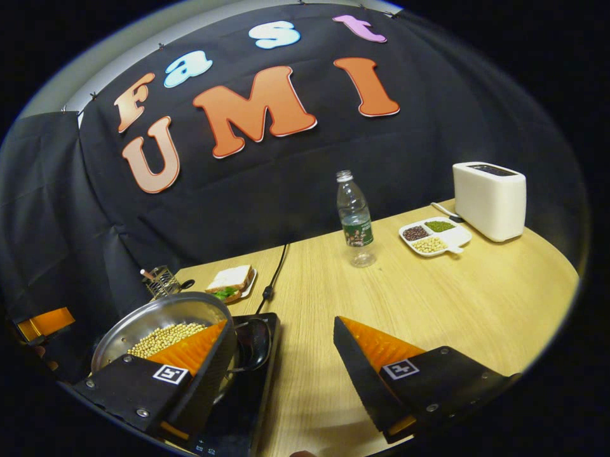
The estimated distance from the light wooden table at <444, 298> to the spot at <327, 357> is 9 in.
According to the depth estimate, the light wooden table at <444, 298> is 10 in from the camera.
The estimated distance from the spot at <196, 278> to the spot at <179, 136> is 22 in.
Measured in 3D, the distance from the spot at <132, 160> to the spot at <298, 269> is 31 in.
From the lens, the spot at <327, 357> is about 9 in away.
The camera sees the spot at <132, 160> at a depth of 21 in.
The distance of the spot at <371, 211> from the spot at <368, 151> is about 9 in.
